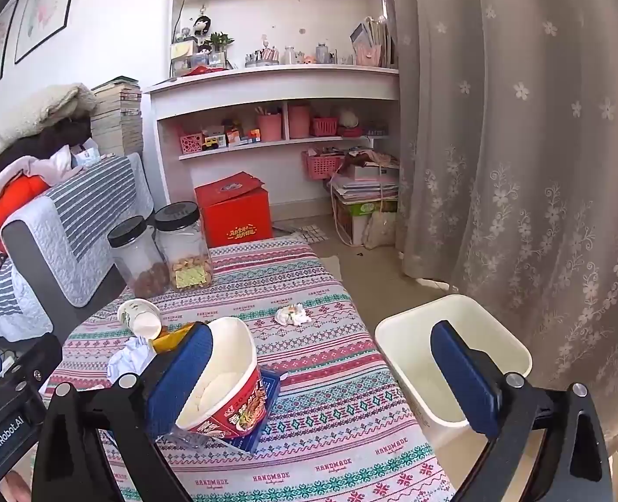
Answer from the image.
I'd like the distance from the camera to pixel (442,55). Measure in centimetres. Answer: 53.3 centimetres.
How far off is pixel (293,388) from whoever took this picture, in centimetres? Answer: 33.0 centimetres.
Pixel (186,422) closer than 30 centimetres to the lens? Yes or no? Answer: Yes.
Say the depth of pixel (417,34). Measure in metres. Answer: 0.586 metres.
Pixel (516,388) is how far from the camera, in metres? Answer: 0.053 metres.
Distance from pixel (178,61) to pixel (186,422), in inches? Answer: 47.9 inches.
